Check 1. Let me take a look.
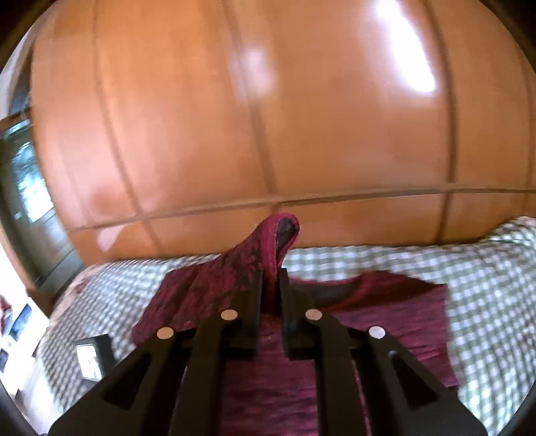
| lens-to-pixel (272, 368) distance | 7.5 inches. |
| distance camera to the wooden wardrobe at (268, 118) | 11.7 inches. |
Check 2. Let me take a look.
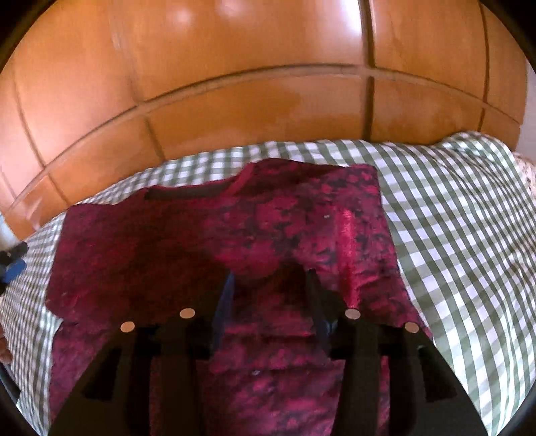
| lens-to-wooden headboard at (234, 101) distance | 10.6 inches. |
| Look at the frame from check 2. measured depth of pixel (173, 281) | 5.3 inches. |
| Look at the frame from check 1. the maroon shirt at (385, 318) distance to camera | 8.6 inches. |
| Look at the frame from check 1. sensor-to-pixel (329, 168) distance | 13.0 inches. |
